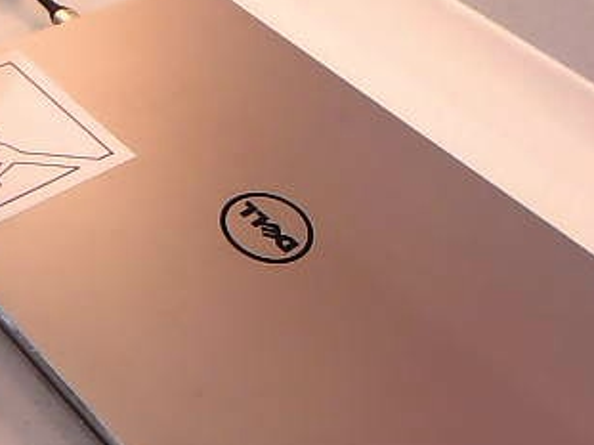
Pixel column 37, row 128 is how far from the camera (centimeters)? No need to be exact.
roughly 37 centimetres
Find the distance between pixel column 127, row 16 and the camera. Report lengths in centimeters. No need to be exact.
roughly 45 centimetres
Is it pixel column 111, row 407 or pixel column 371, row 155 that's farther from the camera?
pixel column 371, row 155
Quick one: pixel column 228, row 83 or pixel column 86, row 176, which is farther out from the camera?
pixel column 228, row 83
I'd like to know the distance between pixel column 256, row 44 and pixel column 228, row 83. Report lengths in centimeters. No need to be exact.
roughly 4 centimetres
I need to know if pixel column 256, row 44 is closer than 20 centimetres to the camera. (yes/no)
no
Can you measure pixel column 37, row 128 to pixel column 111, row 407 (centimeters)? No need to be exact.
roughly 14 centimetres
